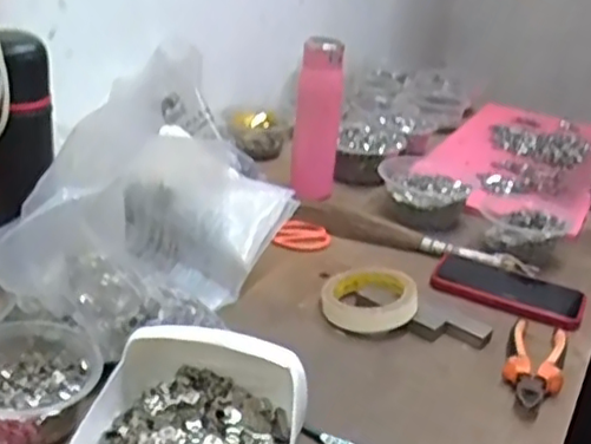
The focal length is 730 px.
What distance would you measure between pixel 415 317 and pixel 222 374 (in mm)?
249

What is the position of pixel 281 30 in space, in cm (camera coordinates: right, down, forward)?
(-2.5, -33.2, 126.0)

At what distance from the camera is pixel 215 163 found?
0.751 m

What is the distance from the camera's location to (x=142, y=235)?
0.827 metres

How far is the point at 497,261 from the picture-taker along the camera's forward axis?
0.881 meters

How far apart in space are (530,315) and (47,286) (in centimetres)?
50.1

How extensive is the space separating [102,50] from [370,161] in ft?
1.364

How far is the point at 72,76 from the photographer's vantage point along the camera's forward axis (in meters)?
0.875

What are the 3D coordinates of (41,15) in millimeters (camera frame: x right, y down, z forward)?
(-286, -232, 820)

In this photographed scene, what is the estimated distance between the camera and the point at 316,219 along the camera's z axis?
950 millimetres

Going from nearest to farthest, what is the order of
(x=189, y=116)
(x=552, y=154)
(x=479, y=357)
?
1. (x=479, y=357)
2. (x=189, y=116)
3. (x=552, y=154)

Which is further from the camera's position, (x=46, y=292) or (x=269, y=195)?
(x=269, y=195)

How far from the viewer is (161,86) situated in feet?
3.296

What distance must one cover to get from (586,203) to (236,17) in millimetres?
623

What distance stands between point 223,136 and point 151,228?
1.026 feet

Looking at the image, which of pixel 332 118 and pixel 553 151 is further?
pixel 553 151

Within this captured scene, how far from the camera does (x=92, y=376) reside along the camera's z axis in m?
0.569

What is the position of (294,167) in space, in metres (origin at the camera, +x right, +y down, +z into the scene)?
(-0.002, -0.081, 1.077)

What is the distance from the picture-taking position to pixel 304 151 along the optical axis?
3.463ft

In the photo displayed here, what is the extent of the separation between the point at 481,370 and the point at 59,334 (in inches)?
15.39

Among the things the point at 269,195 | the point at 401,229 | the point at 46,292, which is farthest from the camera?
the point at 401,229

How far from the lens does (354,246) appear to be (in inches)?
36.46
